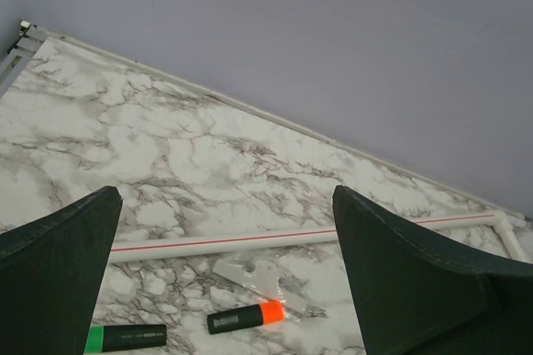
If the gripper moves 11 centimeters in the direction it points, is it still short of the orange-capped marker at x=262, y=314, or not? Return a boolean.
False

Tell me whether the orange-capped marker at x=262, y=314 is left or right of the end effector. Tell me briefly.
The orange-capped marker at x=262, y=314? right.

